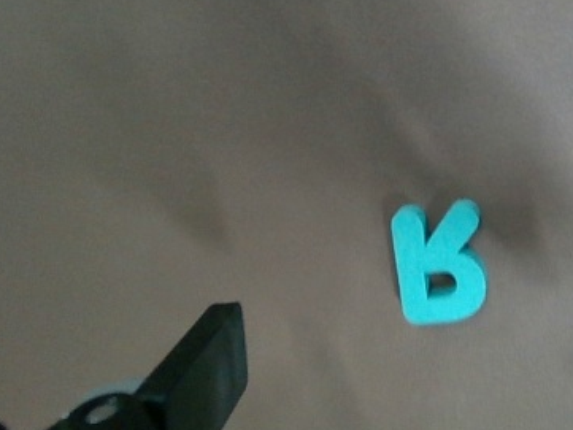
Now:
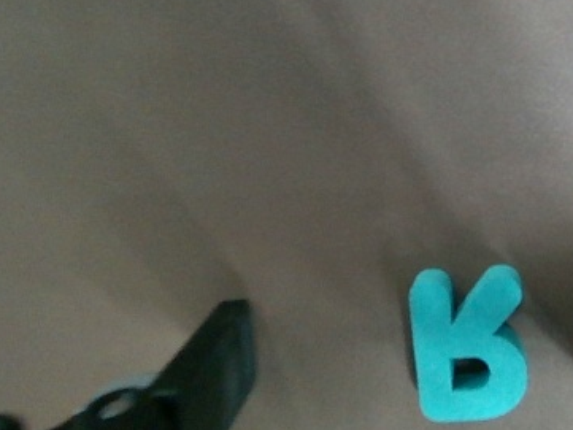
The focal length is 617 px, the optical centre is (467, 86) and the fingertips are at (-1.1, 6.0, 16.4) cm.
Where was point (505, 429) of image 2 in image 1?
[471, 329]
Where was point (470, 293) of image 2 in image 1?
[439, 223]
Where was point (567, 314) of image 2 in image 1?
[518, 234]
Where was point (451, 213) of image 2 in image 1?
[419, 155]
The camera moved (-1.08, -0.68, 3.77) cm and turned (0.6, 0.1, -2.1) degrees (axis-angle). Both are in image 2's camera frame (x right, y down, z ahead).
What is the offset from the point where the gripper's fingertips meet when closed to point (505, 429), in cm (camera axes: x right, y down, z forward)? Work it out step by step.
Match in image 1: (471, 329)
Lens distortion: small
Corrected for the turn = (471, 329) rotated by (-0.6, -0.1, 2.1) degrees = (461, 336)
Disparity in y = 336 − 429 = -93 px
Pixels from centre = 336 − 86 = 250 px
Depth = (focal length × move down − pixels from centre × move ahead) / disparity = (617 × (-0.68) − 250 × 3.77) / (-93) = (-419.56 − 942.5) / (-93) = -1362.06 / (-93) = 14.6 cm
Right of the camera = (x − centre x) × depth / focal length = (505 − 467) × 14.6 / 617 = 0.9 cm
Down from the camera = (y − centre y) × depth / focal length = (429 − 86) × 14.6 / 617 = 8.1 cm
From the fingertips = (right, down, depth) − fingertips = (0.9, 8.1, 14.6) − (-1.1, 6.0, 16.4) = (2.0, 2.1, -1.8) cm
Would the fingertips close on that exact spot? no
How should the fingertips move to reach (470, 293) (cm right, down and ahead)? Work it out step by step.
Match in image 1: (439, 223)
Lens distortion: small
Corrected for the turn = (439, 223) rotated by (-0.6, -0.1, 2.1) degrees = (433, 229)
Disparity in y = 229 − 293 = -64 px
Pixels from centre = 229 − 86 = 143 px
Depth = (focal length × move down − pixels from centre × move ahead) / disparity = (617 × (-0.68) − 143 × 3.77) / (-64) = (-419.56 − 539.11) / (-64) = -958.67 / (-64) = 15.0 cm
Right of the camera = (x − centre x) × depth / focal length = (470 − 467) × 15.0 / 617 = 0.1 cm
Down from the camera = (y − centre y) × depth / focal length = (293 − 86) × 15.0 / 617 = 5.0 cm
From the fingertips = (right, down, depth) − fingertips = (0.1, 5.0, 15.0) − (-1.1, 6.0, 16.4) = (1.2, -1.0, -1.4) cm
Would the fingertips close on that exact spot? maybe
